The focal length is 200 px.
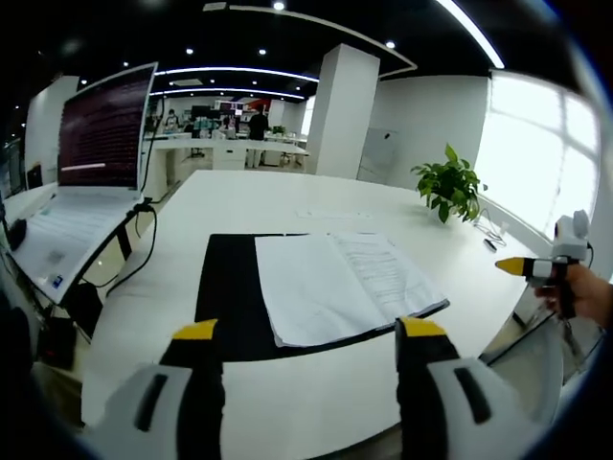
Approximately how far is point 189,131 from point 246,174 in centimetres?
521.2

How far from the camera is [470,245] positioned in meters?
0.685

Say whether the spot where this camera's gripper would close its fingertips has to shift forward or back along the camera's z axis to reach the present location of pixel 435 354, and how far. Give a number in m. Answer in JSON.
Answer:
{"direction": "back", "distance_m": 0.057}

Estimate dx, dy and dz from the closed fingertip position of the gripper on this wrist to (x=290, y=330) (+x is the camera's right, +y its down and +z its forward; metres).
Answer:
(-0.030, 0.086, 0.150)

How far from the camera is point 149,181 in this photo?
1866 millimetres

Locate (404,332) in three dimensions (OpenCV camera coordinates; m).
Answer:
(0.051, 0.054, 0.089)

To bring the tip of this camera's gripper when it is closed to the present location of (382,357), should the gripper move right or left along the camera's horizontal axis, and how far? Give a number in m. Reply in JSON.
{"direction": "right", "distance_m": 0.104}

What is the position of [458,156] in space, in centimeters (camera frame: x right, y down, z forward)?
(196.8, -96.8, 199.2)

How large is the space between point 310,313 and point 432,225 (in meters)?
0.770

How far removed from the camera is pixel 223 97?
5.336 metres

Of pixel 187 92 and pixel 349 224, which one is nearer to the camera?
pixel 349 224

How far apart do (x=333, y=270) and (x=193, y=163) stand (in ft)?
15.812

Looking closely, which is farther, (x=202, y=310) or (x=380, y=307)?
(x=380, y=307)

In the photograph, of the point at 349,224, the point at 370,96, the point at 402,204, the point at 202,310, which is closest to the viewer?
the point at 202,310

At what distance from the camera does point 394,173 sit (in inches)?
123.14

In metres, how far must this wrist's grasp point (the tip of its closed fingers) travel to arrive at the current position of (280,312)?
0.196

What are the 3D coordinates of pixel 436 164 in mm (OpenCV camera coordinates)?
(641, -331, 831)

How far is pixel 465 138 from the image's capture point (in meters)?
1.846

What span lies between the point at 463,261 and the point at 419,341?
26.49 inches

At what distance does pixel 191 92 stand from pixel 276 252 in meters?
7.444

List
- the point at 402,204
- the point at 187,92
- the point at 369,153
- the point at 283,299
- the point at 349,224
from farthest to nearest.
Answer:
the point at 187,92, the point at 369,153, the point at 402,204, the point at 349,224, the point at 283,299

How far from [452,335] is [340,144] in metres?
2.972

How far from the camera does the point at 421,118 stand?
246.1 cm

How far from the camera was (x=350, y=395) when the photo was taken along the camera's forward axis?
184 millimetres

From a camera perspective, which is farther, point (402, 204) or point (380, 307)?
point (402, 204)

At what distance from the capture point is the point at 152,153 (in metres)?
1.729

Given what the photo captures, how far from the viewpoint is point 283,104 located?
19.200 feet
